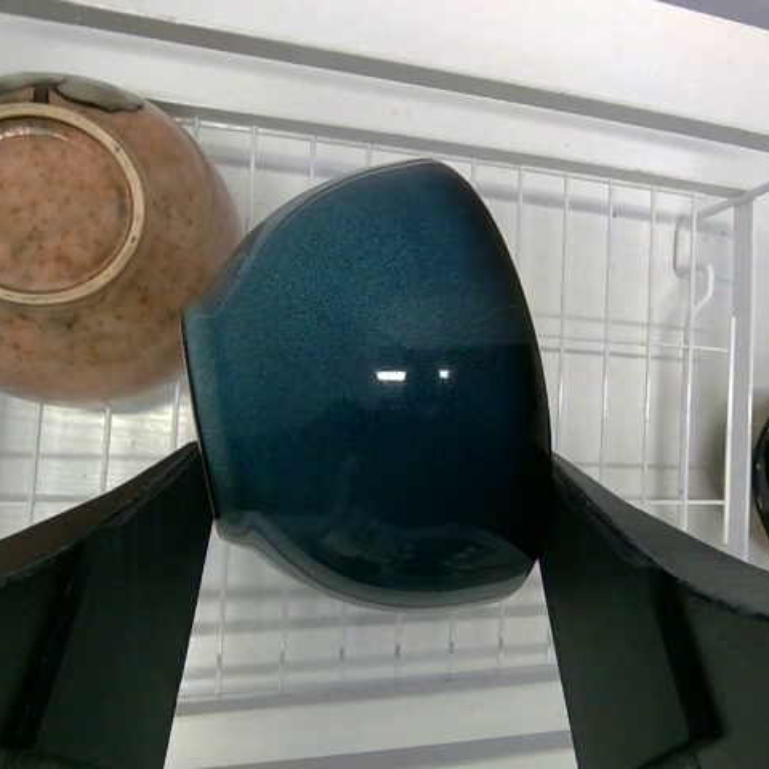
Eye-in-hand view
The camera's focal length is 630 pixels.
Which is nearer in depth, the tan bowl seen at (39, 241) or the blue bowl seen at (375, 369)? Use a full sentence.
Between the tan bowl seen at (39, 241) and the blue bowl seen at (375, 369), the one more in the foreground is the blue bowl.
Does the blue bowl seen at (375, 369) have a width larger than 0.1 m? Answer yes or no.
No
